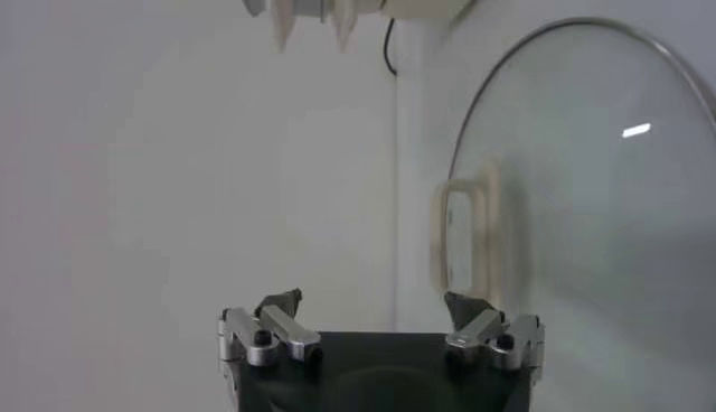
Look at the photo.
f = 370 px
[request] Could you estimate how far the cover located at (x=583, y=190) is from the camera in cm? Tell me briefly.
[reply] About 21.3 cm.
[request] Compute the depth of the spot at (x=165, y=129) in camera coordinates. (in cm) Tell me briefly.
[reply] Looks like 62.5 cm.
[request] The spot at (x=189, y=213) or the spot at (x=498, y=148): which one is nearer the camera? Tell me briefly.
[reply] The spot at (x=498, y=148) sits closer.
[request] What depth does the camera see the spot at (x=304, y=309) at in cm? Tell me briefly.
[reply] Depth: 61.9 cm.
